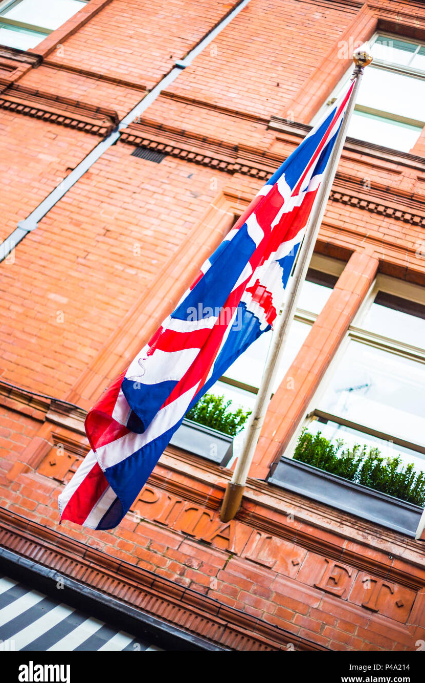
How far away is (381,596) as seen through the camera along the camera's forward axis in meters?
5.04

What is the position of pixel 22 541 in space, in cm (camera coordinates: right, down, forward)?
(-167, 176, 530)

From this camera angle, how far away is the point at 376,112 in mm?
9005

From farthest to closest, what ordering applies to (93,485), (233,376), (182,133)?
(182,133) > (233,376) > (93,485)

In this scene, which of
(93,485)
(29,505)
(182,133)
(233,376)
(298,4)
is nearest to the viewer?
(93,485)

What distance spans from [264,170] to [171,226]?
4.84ft

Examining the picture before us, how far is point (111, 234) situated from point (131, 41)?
4055mm

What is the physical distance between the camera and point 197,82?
884 centimetres

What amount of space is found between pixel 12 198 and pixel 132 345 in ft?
9.16

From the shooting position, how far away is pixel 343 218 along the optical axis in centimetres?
745

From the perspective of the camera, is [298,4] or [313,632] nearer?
[313,632]

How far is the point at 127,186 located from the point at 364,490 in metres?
4.72

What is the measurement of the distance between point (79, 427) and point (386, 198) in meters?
4.67

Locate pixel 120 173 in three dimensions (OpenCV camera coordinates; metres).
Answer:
(-1.20, -2.20, 7.89)

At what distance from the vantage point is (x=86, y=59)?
919cm

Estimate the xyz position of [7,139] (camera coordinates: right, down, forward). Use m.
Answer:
(-2.83, -2.79, 8.33)

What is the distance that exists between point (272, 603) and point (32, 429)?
2867 mm

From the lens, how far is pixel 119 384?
4.27 metres

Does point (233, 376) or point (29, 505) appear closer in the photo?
point (29, 505)

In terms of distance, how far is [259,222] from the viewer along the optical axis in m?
4.51

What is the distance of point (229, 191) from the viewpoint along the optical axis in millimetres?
7634

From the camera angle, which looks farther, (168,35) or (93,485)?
(168,35)
